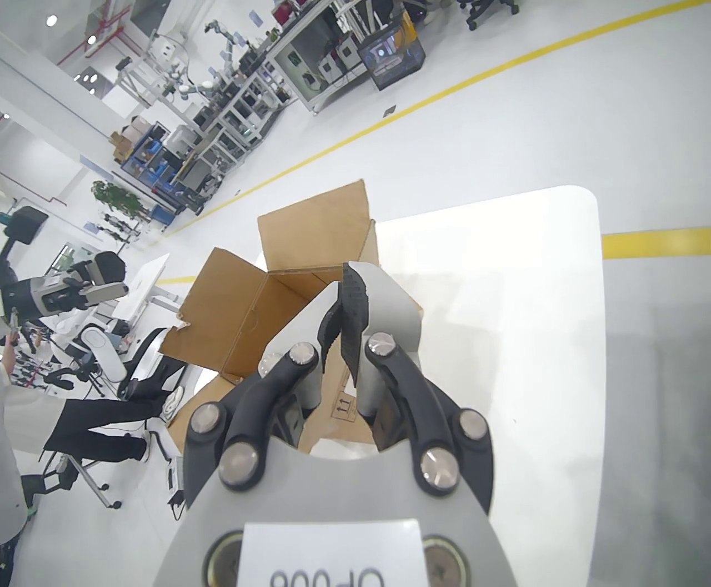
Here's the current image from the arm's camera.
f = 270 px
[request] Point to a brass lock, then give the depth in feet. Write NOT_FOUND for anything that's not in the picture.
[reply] NOT_FOUND
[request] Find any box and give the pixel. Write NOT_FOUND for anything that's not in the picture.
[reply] 245,317
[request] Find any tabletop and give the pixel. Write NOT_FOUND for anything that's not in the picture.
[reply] 501,334
